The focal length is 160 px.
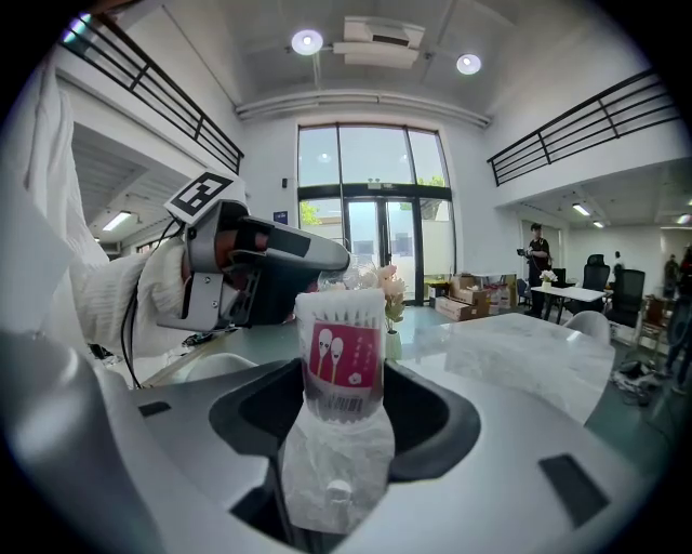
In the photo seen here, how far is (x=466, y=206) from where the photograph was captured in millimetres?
2921

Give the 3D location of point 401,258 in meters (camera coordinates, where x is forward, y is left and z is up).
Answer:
(3.311, -1.190, 0.491)

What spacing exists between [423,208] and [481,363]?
11.944ft

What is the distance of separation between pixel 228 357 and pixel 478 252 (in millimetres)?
4303

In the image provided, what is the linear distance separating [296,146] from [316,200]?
1.34 m

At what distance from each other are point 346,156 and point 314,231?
1810mm

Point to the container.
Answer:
(344,326)

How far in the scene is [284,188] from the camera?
283.3 cm

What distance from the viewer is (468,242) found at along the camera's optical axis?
9.818ft

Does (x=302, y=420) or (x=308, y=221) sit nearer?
(x=302, y=420)

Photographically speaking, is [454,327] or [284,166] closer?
[454,327]

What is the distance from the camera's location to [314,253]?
0.14 meters

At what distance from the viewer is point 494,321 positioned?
64.1 centimetres

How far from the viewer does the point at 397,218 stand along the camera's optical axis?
3233mm

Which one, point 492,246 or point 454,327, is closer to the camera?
point 454,327

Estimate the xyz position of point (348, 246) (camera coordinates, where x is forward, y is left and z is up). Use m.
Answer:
(3.208, -0.072, 0.703)

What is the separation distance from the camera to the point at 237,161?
101.59 inches

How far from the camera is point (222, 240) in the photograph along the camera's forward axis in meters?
0.12
